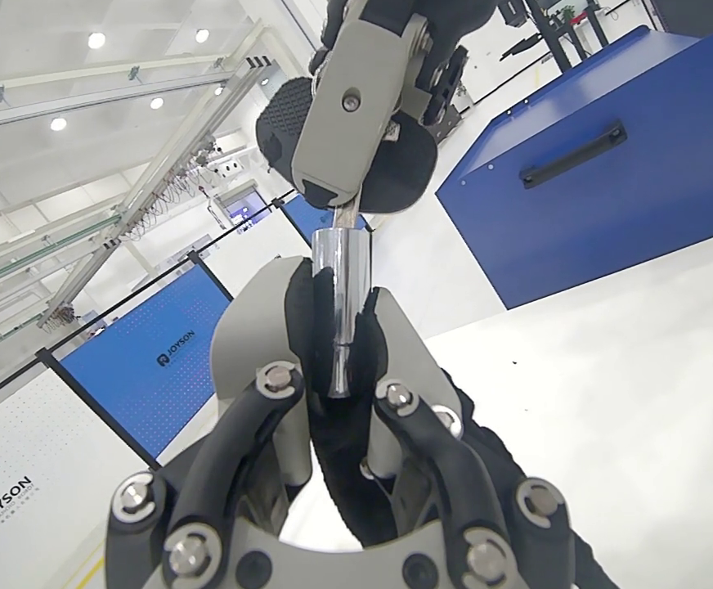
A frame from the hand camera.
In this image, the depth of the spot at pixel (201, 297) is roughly 345cm.
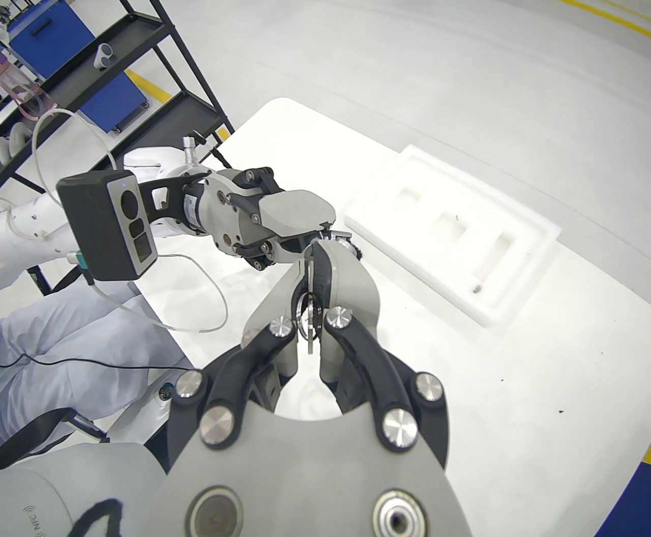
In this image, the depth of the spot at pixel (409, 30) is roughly 160cm.
